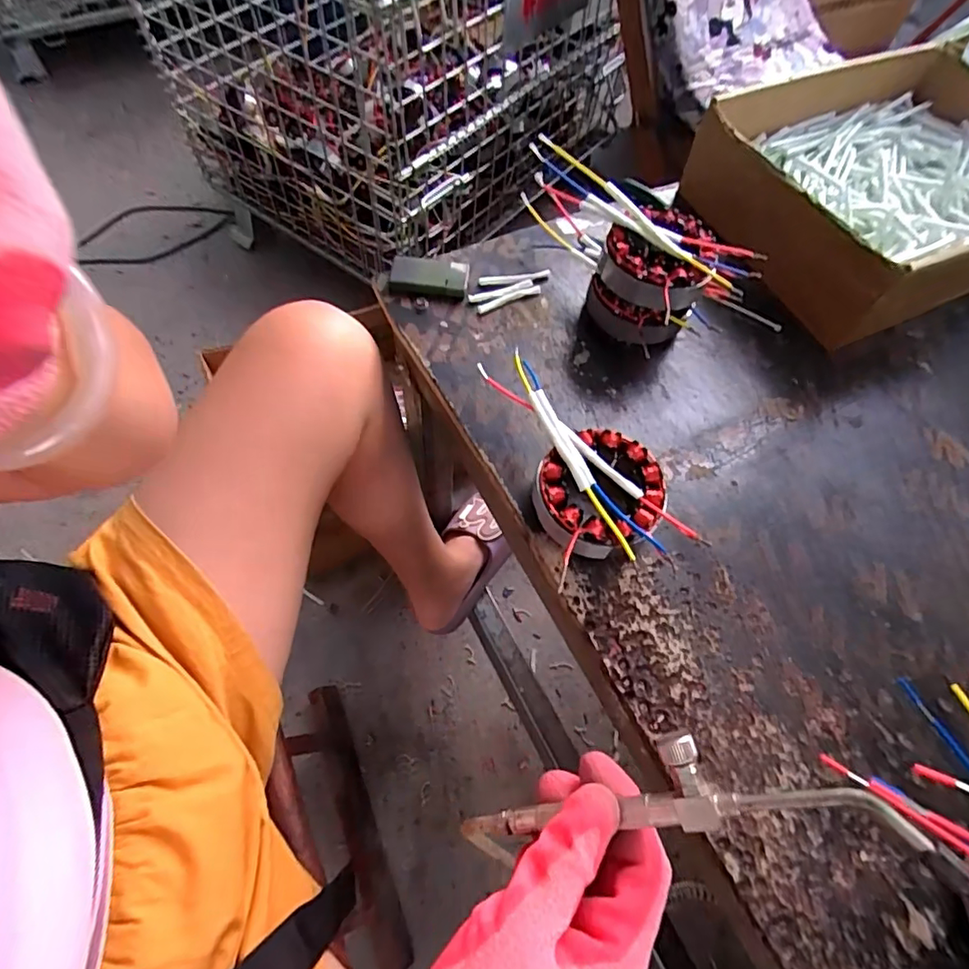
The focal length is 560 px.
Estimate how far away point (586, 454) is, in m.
0.38
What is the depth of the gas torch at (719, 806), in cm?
22.2
